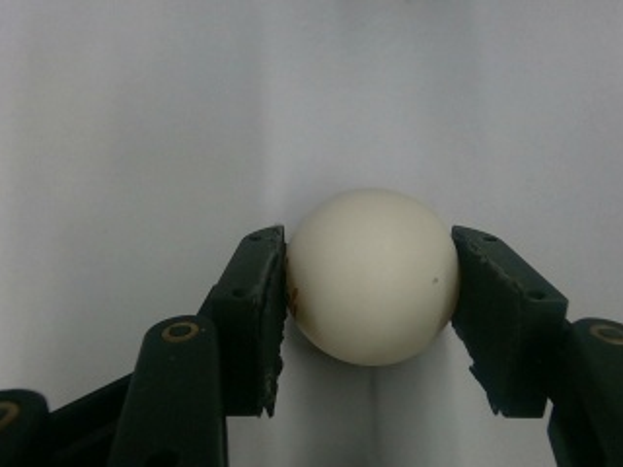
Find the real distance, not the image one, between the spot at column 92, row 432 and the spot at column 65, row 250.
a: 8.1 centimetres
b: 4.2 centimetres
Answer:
a
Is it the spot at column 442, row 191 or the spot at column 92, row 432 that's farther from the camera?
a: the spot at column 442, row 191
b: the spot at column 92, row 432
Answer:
a
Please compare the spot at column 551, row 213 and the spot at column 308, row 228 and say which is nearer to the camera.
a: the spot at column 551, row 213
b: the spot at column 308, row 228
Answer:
b
